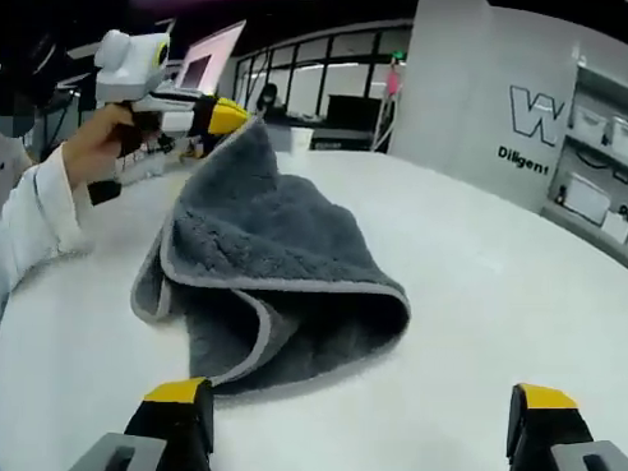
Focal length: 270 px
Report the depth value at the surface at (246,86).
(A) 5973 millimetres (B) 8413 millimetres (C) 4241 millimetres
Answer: (A) 5973 millimetres
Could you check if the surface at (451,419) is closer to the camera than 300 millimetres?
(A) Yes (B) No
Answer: (A) Yes
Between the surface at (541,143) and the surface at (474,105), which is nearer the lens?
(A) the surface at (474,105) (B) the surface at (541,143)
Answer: (B) the surface at (541,143)
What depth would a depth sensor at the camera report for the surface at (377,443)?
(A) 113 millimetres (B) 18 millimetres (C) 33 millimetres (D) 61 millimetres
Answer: (A) 113 millimetres
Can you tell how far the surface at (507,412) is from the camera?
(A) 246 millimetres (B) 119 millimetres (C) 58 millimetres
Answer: (B) 119 millimetres
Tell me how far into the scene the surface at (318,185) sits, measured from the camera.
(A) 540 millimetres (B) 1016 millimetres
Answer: (A) 540 millimetres
